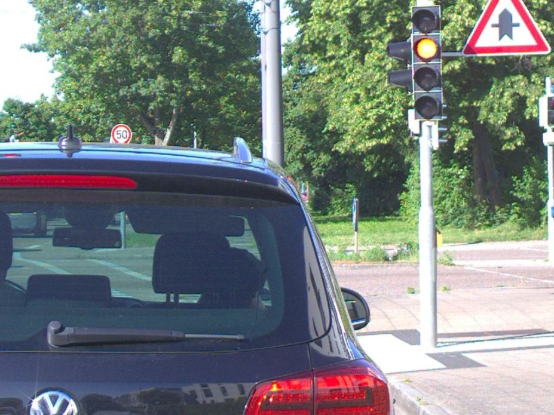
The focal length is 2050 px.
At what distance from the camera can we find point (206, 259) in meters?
4.93

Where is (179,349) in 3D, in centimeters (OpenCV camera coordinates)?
(-22, 33, 470)

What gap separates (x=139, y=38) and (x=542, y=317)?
148 feet

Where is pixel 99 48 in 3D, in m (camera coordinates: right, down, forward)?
(-5.83, -5.21, 67.04)

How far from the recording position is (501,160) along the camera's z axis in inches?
2056

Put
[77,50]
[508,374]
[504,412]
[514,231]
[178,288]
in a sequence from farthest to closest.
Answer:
1. [77,50]
2. [514,231]
3. [508,374]
4. [504,412]
5. [178,288]

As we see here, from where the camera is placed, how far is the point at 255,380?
4799mm

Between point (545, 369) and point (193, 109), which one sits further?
point (193, 109)

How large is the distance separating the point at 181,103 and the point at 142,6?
40.8 ft

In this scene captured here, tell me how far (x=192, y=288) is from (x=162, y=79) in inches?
2484

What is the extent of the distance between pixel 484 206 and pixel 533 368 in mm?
38749

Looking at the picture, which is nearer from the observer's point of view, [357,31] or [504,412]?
[504,412]

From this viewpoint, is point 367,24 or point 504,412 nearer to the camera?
point 504,412

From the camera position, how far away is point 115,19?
2668 inches

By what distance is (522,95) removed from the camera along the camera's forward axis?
4934 centimetres

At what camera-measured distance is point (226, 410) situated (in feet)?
15.3

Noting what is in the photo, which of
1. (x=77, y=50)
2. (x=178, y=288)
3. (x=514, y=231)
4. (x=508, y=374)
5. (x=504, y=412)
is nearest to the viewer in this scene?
(x=178, y=288)

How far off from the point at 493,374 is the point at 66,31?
52483 mm

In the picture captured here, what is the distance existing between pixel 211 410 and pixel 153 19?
6245cm

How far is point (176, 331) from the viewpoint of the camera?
4770mm

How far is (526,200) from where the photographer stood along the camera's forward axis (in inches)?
2082

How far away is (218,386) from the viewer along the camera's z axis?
4.70 meters

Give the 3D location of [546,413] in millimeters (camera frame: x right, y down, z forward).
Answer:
(1753, 1336, 13429)
